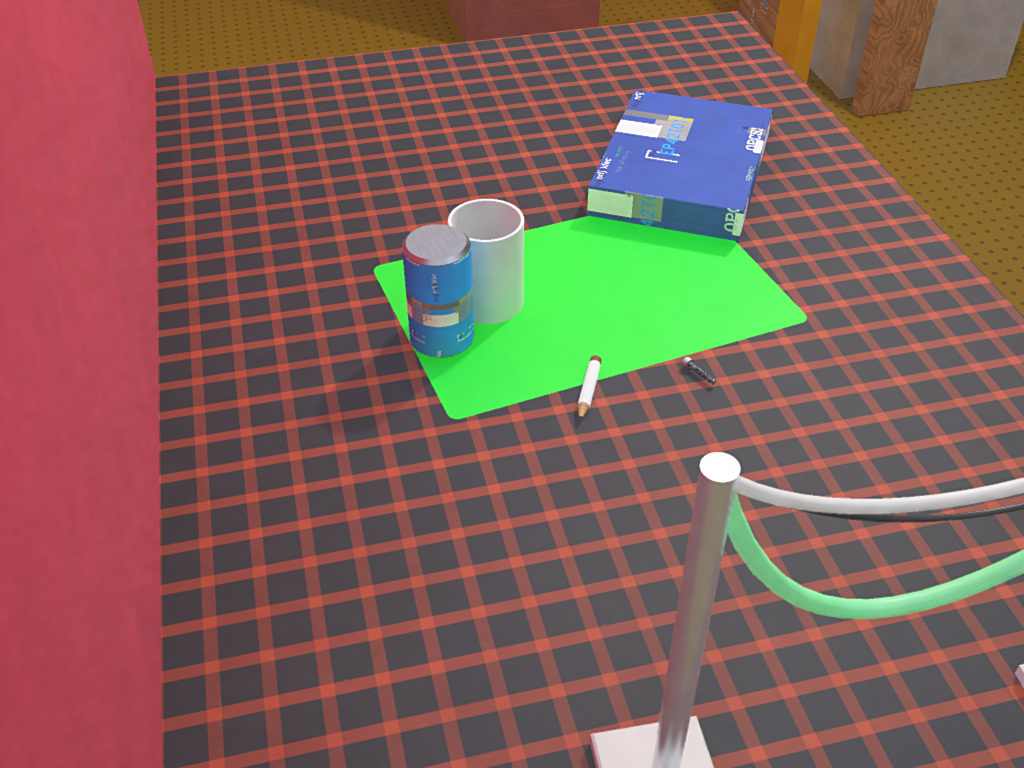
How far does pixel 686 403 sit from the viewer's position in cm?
105.4

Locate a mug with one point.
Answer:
(494, 257)

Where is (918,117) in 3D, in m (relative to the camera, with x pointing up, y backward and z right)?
(0.696, -2.862, 1.062)

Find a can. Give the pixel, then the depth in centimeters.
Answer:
[439,290], 104.1 centimeters

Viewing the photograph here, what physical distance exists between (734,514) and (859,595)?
38.8 cm

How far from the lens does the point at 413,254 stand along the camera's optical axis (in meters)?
1.028

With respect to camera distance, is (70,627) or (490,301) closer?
(70,627)

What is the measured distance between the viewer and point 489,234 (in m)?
1.156

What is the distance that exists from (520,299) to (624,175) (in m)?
0.235

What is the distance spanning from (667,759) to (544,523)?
27.5 cm

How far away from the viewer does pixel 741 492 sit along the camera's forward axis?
0.546 m

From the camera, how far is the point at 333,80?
5.061 ft

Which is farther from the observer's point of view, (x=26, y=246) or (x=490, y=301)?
(x=490, y=301)

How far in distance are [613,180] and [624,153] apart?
0.062 meters

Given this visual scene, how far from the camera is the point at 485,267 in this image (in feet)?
3.591

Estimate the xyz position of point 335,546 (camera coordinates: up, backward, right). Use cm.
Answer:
(-13.8, -92.7, -14.9)

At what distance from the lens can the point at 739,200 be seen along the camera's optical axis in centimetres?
123.7

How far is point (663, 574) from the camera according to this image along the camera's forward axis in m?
0.904

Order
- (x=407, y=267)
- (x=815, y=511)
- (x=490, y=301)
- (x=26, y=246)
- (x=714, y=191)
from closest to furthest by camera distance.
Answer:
(x=815, y=511)
(x=26, y=246)
(x=407, y=267)
(x=490, y=301)
(x=714, y=191)
